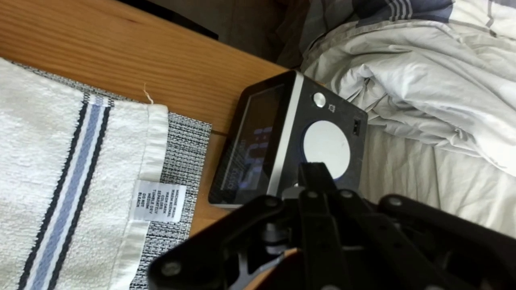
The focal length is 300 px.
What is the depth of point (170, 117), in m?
0.216
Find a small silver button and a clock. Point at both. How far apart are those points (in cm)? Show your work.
Small silver button: at (319, 100), depth ≈ 20.1 cm
Clock: at (291, 154), depth ≈ 18.2 cm
Gap in the image plane ≈ 4.2 cm
Depth gap = 20.1 - 18.2 = 1.9 cm
Total distance = √(gap in the image plane² + depth gap²) = √(4.2² + 1.9²) = 4.6 cm
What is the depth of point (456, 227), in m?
0.104
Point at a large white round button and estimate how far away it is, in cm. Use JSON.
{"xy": [328, 141], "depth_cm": 19.5}
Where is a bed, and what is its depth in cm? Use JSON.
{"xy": [423, 88], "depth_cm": 42.5}
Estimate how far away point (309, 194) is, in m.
0.129
